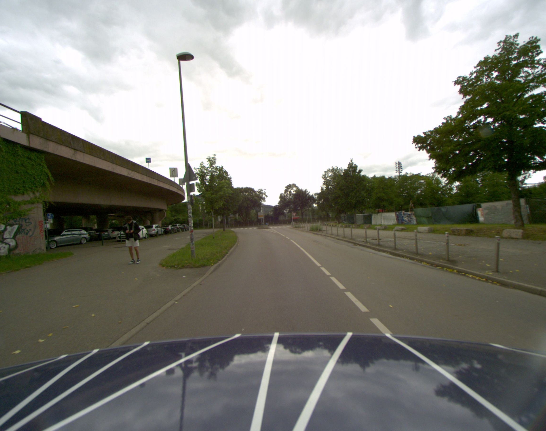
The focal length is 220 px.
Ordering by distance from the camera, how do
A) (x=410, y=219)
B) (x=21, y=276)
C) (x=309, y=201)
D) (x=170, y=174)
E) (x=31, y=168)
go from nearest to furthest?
(x=21, y=276) < (x=31, y=168) < (x=410, y=219) < (x=170, y=174) < (x=309, y=201)

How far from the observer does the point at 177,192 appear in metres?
35.5

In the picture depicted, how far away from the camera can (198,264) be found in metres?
7.93

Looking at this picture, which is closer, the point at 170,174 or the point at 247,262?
the point at 247,262

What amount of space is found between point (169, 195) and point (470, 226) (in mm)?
40527

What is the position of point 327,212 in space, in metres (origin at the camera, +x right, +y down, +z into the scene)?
(19.11, -0.88, 74.63)

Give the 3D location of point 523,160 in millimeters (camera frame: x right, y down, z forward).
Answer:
(12163, -2644, 10369)

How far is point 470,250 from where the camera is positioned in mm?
8740

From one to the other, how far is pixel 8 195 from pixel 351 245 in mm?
17404

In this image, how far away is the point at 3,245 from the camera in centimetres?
966

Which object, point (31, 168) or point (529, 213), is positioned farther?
point (529, 213)

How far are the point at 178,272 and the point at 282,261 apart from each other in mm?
3998

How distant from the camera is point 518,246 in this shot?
8.85 meters

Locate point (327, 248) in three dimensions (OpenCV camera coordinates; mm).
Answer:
(3164, 1905, 12306)

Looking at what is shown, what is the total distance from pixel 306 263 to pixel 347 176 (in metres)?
28.7

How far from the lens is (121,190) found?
25.9 meters

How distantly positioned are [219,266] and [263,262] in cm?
183

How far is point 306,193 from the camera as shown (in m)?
70.9

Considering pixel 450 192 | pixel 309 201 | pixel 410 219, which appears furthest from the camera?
pixel 309 201

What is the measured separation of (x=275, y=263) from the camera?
8.62 meters

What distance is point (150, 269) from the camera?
8064mm

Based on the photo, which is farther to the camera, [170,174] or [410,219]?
[170,174]

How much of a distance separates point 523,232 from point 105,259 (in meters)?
20.1
